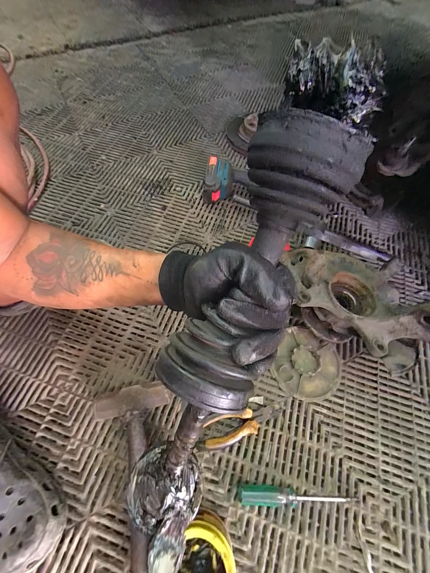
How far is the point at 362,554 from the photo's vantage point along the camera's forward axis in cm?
34.2

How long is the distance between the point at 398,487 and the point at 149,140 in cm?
100.6

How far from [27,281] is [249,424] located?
0.39 meters

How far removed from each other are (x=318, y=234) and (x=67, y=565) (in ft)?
2.46

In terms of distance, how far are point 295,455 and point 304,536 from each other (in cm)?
9.9

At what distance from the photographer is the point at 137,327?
50.1 centimetres

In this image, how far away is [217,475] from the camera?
391 millimetres

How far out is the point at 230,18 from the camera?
103.5cm

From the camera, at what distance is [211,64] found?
2.894 feet

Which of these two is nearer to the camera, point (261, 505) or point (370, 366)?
point (261, 505)

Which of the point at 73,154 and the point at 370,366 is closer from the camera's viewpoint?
the point at 370,366

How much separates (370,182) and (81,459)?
831 mm

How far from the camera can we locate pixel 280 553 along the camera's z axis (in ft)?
1.13

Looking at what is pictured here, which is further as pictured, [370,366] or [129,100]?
[129,100]

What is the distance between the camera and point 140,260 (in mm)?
245

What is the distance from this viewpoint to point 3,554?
30.6cm

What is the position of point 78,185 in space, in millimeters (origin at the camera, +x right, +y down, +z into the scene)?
(-389, -289, 670)

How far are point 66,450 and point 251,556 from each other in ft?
1.09

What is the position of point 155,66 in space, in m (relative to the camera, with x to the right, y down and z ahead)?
(-0.232, -0.853, 0.912)

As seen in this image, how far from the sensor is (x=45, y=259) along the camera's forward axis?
0.791ft

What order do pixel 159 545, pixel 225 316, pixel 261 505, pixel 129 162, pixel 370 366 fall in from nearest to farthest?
pixel 225 316
pixel 159 545
pixel 261 505
pixel 370 366
pixel 129 162

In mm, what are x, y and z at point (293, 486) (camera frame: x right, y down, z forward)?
(127, 321, 379)

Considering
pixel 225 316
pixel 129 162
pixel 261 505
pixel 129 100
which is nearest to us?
pixel 225 316
